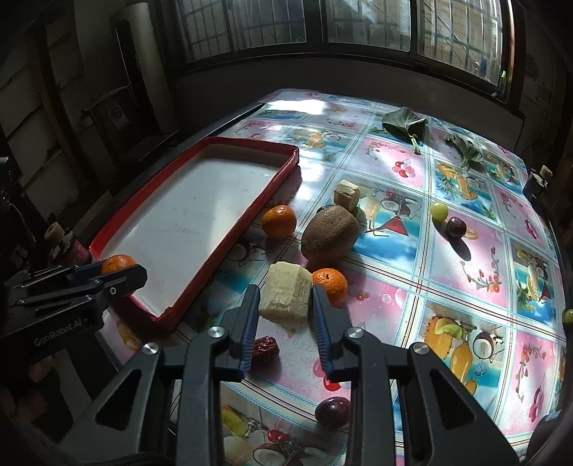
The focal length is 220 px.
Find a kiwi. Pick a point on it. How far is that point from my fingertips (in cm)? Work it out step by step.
Where the fingertips would meet: pixel (285, 297), depth ≈ 12.9 cm
Kiwi: pixel (330, 233), depth ≈ 19.0 cm
Ahead = object depth - fingertip depth = 19.0 - 12.9 = 6.1 cm
Right of the fingertips ≈ 3.9 cm
Down from the fingertips ≈ -3.9 cm
Distance = √(ahead² + right² + down²) = √(6.1² + 3.9² + (-3.9)²) = 8.2 cm
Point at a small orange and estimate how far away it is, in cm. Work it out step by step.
Pixel: (278, 221)
Edge pixels: (262, 228), (296, 217)
Apparent size = √((296 - 262)² + (228 - 217)²) = 36 px
Real size ≈ 3.6 cm
Distance = focal length · real size / apparent size = 220 · 3.6 / 36 = 22.0 cm
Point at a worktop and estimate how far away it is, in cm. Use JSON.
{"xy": [466, 258], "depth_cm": 19.1}
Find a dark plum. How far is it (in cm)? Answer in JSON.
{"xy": [333, 412], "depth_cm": 10.9}
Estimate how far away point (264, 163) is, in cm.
33.3
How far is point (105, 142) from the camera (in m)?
1.056
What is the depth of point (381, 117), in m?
0.429
